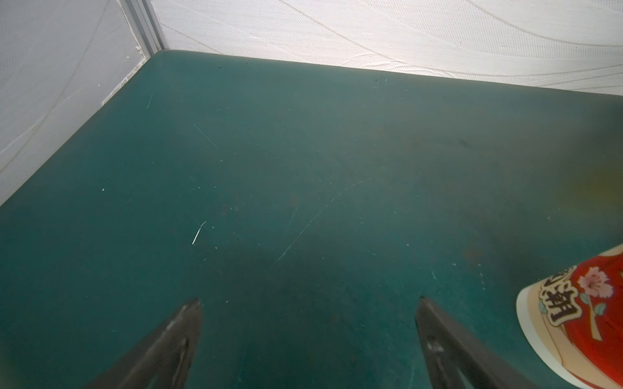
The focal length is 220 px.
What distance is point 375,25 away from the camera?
31.5cm

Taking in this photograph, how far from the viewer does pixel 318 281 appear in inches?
6.17

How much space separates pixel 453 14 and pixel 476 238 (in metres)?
0.297

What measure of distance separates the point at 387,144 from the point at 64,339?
0.294m

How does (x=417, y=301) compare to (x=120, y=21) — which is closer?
(x=417, y=301)

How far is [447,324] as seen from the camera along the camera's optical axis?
3.01 inches

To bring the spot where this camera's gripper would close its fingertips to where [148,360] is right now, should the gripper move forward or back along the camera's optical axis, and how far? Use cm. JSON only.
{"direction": "back", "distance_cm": 3.0}

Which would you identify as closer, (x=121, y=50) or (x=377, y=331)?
(x=377, y=331)

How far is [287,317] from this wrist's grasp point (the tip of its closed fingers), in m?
0.057

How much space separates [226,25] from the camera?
1.078 feet

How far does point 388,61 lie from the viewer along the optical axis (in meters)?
0.346

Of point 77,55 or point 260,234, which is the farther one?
point 77,55

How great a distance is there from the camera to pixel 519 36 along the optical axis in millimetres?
318

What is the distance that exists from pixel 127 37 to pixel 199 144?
0.887ft

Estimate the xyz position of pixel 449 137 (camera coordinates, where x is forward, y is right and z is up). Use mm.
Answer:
(261, 170, 58)

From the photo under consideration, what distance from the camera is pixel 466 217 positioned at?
0.197m

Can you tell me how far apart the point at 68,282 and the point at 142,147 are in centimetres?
12.7

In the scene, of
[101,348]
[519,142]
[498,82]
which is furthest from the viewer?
[498,82]

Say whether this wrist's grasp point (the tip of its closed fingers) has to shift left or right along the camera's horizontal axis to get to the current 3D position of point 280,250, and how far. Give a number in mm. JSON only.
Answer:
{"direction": "left", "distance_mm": 22}

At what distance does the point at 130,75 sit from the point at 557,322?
540 mm

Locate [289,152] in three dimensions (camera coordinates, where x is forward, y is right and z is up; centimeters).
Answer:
(23.3, -2.0, 3.7)

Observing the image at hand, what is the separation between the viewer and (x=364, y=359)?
13.2 cm

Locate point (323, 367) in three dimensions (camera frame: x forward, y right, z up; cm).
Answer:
(12.9, 0.9, -9.9)

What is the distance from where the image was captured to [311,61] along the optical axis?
35.2 centimetres

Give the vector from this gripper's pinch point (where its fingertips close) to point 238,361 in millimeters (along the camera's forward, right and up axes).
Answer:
(33, -41, -45)

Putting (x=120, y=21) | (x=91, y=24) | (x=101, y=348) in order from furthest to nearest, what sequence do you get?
(x=120, y=21) → (x=91, y=24) → (x=101, y=348)

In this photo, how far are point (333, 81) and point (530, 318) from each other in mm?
313
